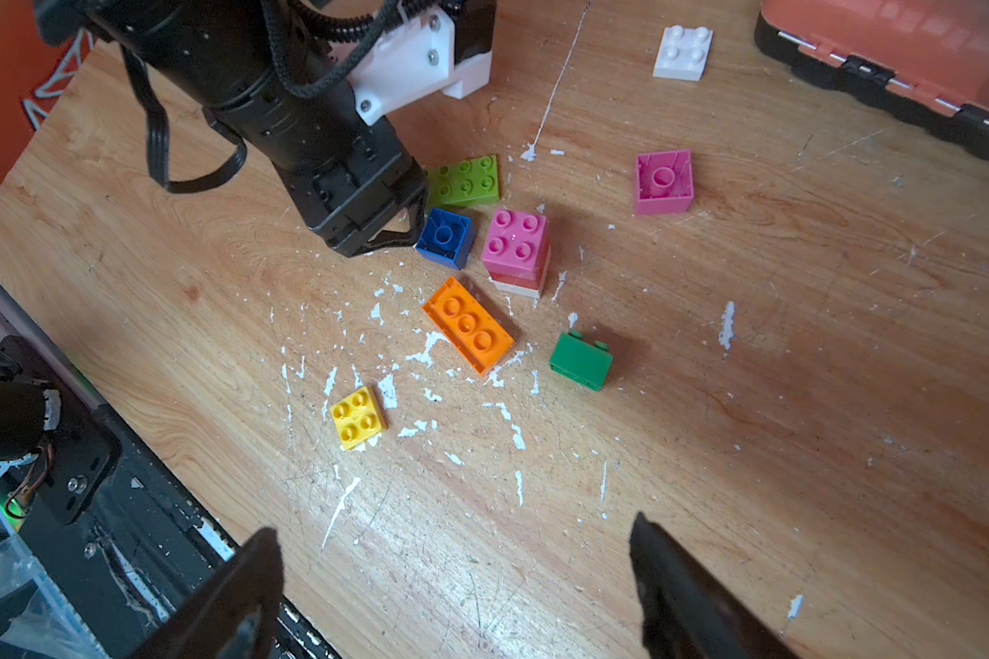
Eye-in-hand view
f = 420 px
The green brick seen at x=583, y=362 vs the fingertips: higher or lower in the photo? In the photo, the green brick seen at x=583, y=362 appears higher than the fingertips.
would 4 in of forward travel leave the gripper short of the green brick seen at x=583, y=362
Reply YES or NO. YES
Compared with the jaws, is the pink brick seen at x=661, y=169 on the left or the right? To reach the pink brick seen at x=661, y=169, the hand has to go right.
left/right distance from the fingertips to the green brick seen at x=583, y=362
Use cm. Seen from the wrist camera, the green brick seen at x=583, y=362 is offset from the fingertips by 7.1 cm to the right.
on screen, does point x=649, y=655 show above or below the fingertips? In the image, point x=649, y=655 is below the fingertips.
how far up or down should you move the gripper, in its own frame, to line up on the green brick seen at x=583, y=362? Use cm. The up/down offset of the green brick seen at x=583, y=362 from the tool axis, in the gripper's frame, is 4.4 cm down.
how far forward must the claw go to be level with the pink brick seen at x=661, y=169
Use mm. The approach depth from the fingertips to the pink brick seen at x=661, y=169 is about 212 mm.
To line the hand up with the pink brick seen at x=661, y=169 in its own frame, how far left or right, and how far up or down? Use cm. In the gripper's frame, pointing the fingers straight at the pink brick seen at x=661, y=169 calls for a shift of 12.8 cm to the right and 4.5 cm up.
